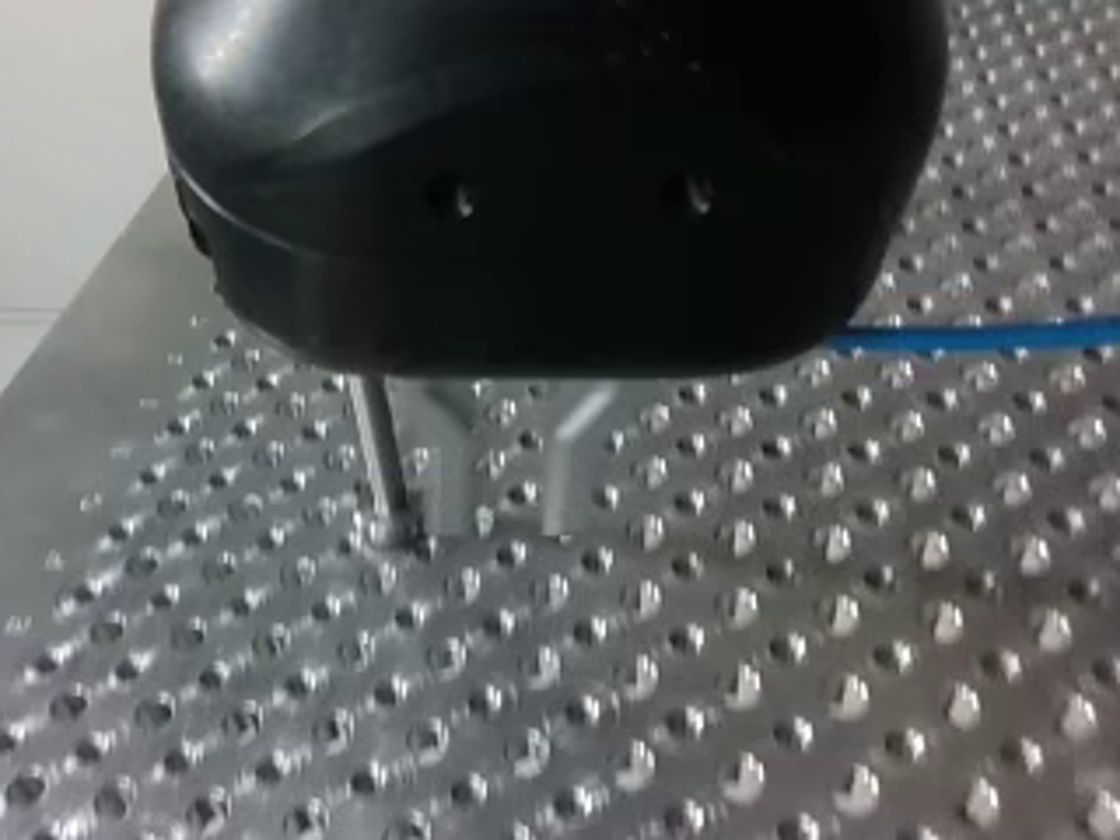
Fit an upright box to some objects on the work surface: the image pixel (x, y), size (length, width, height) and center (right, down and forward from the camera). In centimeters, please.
- metal rod: [369, 397]; [0.8, 0.8, 4.4]; [-4.0, 1.1, 24.1] cm

